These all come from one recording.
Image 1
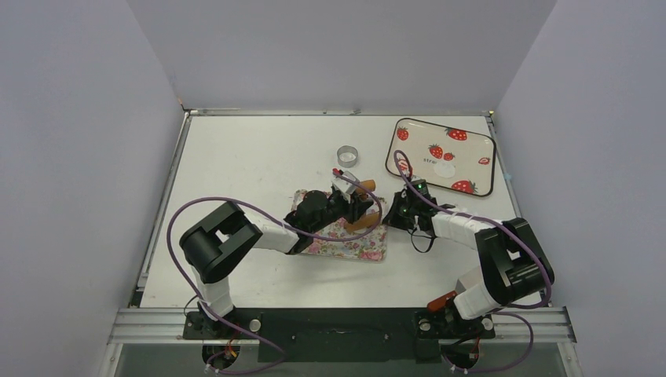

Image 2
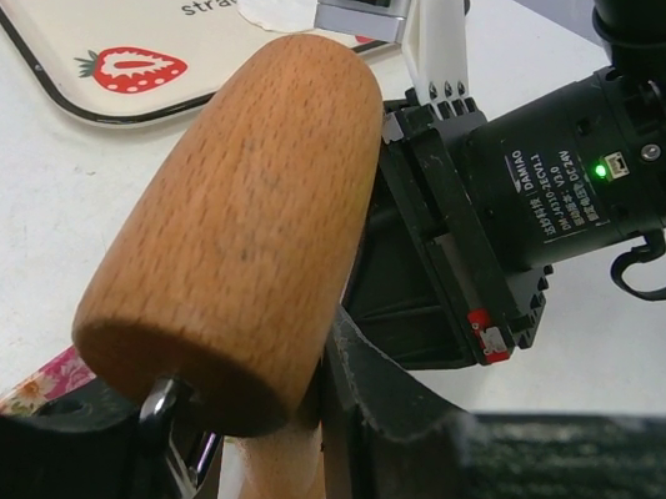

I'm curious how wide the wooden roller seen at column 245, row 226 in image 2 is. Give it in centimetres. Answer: Approximately 3.2 centimetres.
